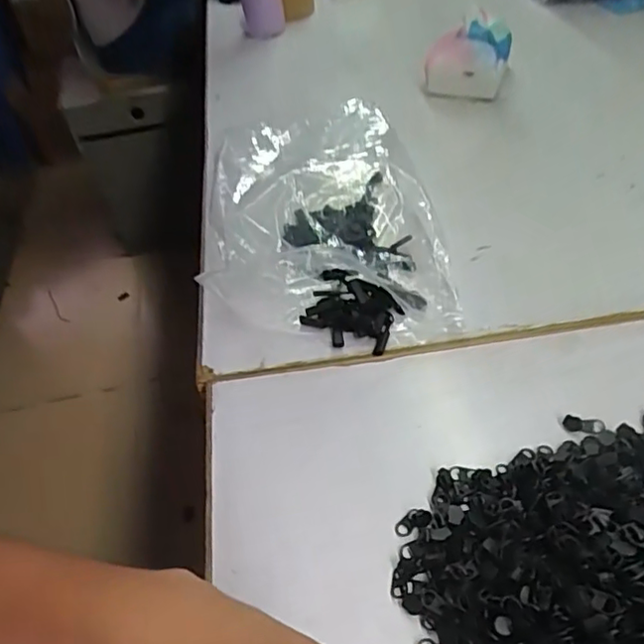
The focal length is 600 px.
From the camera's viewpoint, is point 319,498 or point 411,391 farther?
point 411,391

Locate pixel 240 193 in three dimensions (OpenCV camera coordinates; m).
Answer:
(-0.078, -0.120, 0.600)

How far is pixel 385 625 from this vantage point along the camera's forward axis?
325 mm

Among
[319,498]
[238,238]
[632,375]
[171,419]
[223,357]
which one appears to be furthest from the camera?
[171,419]

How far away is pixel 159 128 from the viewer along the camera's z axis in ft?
5.70

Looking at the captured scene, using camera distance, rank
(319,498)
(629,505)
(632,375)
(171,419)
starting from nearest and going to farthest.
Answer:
(629,505) < (319,498) < (632,375) < (171,419)

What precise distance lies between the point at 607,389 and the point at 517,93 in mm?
524

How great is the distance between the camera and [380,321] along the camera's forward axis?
1.658ft

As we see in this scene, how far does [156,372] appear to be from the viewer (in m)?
1.69

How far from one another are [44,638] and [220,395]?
0.721ft

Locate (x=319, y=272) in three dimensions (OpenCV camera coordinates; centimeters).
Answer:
(-0.2, -4.1, 53.1)

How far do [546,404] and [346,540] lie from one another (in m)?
0.18

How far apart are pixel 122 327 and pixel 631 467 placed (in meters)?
1.66

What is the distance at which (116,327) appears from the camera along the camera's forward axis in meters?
1.81

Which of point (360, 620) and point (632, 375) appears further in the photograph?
point (632, 375)

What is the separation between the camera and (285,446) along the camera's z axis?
1.411ft

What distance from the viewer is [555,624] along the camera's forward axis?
288 mm

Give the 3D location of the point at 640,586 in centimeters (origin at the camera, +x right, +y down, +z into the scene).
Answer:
(16.2, 13.5, 28.2)

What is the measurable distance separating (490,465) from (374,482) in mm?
80

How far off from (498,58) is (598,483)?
0.62 m

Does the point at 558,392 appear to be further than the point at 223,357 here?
No

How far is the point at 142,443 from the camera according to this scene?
152.5cm

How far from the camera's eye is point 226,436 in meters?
0.44
